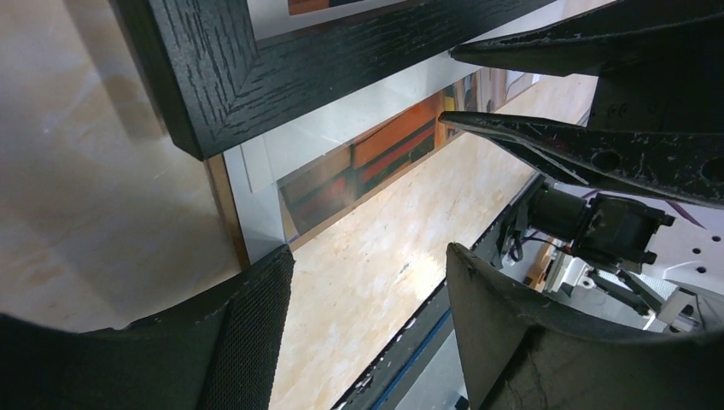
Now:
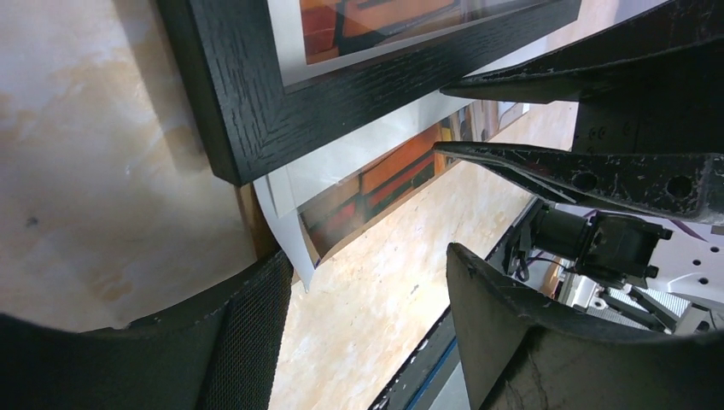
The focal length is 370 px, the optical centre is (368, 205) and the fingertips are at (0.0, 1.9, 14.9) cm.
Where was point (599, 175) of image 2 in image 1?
[623, 154]
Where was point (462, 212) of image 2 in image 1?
[459, 189]
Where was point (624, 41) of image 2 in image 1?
[666, 3]
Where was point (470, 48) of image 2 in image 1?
[483, 5]
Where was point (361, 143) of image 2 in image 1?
[352, 110]
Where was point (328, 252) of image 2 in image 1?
[311, 231]
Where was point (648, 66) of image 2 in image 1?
[685, 36]
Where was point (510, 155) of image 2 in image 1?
[525, 129]
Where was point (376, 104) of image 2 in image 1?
[370, 66]
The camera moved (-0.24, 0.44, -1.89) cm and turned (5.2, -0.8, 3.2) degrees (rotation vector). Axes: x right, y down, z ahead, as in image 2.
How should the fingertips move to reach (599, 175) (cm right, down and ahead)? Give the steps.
Match in image 1: (623, 154)
Lens distortion: small
Corrected for the turn = (623, 154) rotated by (-5.2, 0.8, -3.2) degrees = (626, 173)
Disparity in x = 626 - 599 = 27 px
Pixels from centre = 626 - 368 = 258 px
Depth = (focal length * move right - pixels from centre * move ahead) / disparity = (370 * (-0.24) - 258 * (-1.89)) / 27 = (-88.8 - (-487.62)) / 27 = 398.82 / 27 = 14.8 cm
Right of the camera ≈ 9.4 cm
Down from the camera ≈ -1.2 cm
Offset = (right, down, depth) - fingertips = (9.4, -1.2, 14.8) - (0.0, 1.9, 14.9) = (9.4, -3.1, -0.1) cm
Would the fingertips close on that exact spot? no
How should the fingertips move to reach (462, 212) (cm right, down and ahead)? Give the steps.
Match in image 1: (459, 189)
Lens distortion: small
Corrected for the turn = (459, 189) rotated by (-5.2, 0.8, -3.2) degrees = (464, 217)
Disparity in y = 217 - 212 = 5 px, too small to triangulate
Depth ≈ 30.3 cm
Right of the camera = (x - centre x) * depth / focal length = (462 - 368) * 30.3 / 370 = 7.7 cm
Down from the camera = (y - centre y) * depth / focal length = (212 - 205) * 30.3 / 370 = 0.6 cm
Offset = (right, down, depth) - fingertips = (7.7, 0.6, 30.3) - (0.0, 1.9, 14.9) = (7.7, -1.3, 15.4) cm
Would the fingertips close on that exact spot? no
